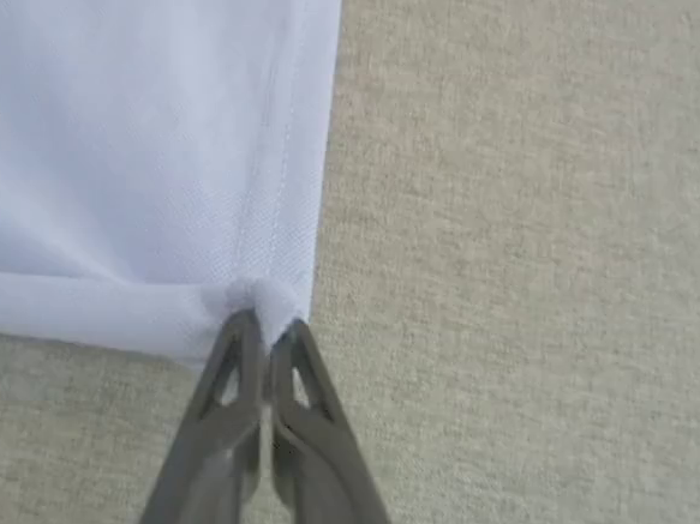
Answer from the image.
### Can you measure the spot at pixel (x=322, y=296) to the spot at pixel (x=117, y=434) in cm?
6.0

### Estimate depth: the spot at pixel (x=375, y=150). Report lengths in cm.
17.0

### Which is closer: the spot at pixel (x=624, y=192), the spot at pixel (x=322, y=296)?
spot at pixel (x=322, y=296)

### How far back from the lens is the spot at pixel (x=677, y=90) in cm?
21.1

